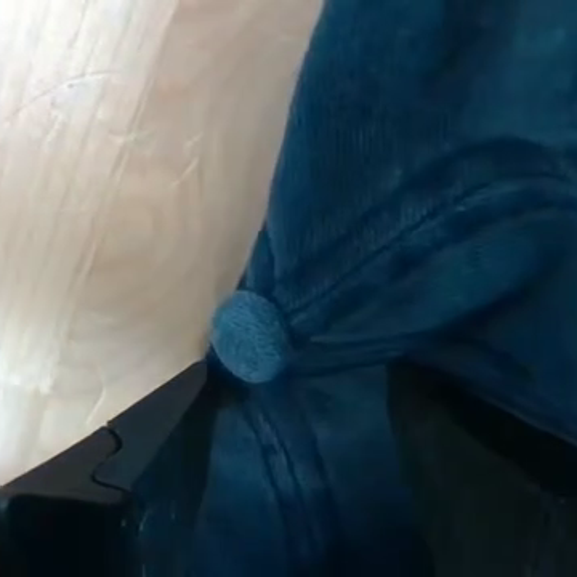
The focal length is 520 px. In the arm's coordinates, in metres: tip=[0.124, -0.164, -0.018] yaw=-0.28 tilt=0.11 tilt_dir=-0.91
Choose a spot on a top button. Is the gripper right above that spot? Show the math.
Top button: pixel (246, 335)
Going straight down, the gripper lands at: (284, 384)
Offset right in the image ≈ -0.009 m
Offset up in the image ≈ 0.014 m
Image right, in the arm's axes = (cos(yaw), sin(yaw)) = (cos(-0.28), sin(-0.28)) = (0.961, -0.276)
Image up, in the arm's axes = (-sin(yaw), cos(yaw)) = (0.276, 0.961)
Move = offset right × image right + offset up × image up = -0.009 × (0.961, -0.276) + 0.014 × (0.276, 0.961) = (-0.005, 0.016) m
Goal = tip + move = (0.124, -0.164) + (-0.005, 0.016) = (0.119, -0.148) m
Distance to move = √((-0.005)² + 0.016²) = 0.017 m
Lined up (within 0.02 m)? 0.017 < 0.02, so yes
